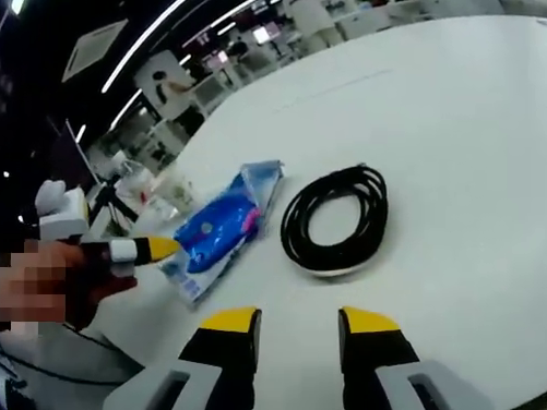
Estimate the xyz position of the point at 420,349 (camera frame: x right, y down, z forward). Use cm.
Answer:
(9.6, 9.9, 10.9)

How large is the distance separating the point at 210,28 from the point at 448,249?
12.241 ft

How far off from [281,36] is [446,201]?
3506mm

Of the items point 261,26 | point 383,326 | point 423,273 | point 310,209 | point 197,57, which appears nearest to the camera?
point 383,326

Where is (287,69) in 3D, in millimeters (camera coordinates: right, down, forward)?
(51, -590, 879)

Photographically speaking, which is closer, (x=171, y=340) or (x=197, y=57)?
(x=171, y=340)

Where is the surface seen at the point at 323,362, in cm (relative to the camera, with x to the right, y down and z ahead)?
(3.5, 11.9, 14.1)

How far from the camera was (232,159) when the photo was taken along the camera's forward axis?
18.71 inches

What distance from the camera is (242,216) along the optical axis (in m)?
0.285

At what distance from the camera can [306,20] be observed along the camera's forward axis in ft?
6.524

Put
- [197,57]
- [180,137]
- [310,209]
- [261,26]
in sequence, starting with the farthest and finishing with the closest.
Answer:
[180,137]
[197,57]
[261,26]
[310,209]

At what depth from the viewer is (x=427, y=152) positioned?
0.211 m

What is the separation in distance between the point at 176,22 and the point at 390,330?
4.871m

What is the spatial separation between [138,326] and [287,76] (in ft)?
2.841

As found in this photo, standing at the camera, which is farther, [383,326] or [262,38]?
[262,38]

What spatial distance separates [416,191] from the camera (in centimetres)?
19.1

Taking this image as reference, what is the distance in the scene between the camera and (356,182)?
226mm

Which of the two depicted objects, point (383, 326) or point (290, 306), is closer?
point (383, 326)

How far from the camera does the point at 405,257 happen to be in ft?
0.524

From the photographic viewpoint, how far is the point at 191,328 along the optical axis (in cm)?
23.1

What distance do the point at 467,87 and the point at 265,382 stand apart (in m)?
0.464

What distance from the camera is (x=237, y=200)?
299mm

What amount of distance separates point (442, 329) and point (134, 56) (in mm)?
5148
